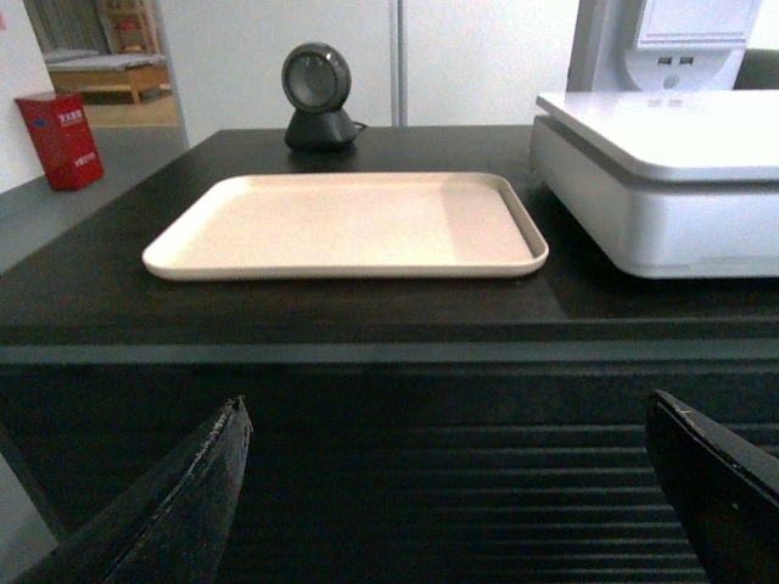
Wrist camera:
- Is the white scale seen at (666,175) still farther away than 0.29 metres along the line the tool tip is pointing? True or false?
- False
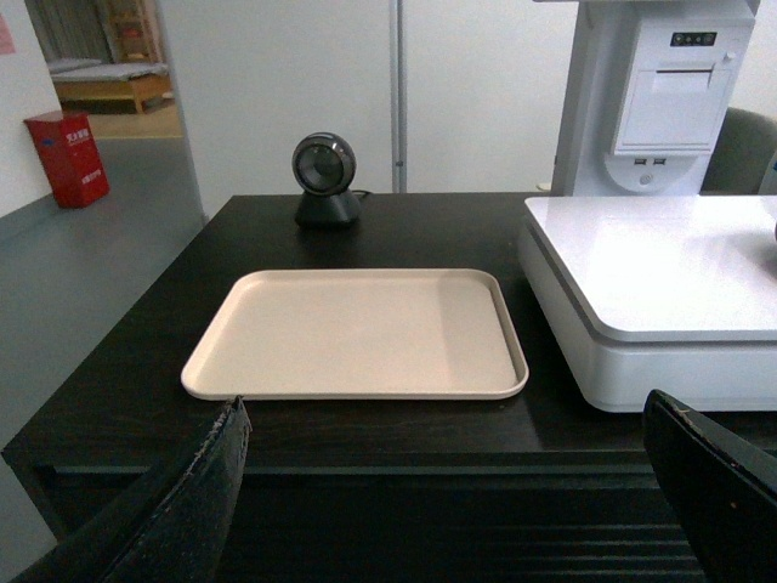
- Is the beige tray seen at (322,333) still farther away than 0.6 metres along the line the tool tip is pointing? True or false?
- False
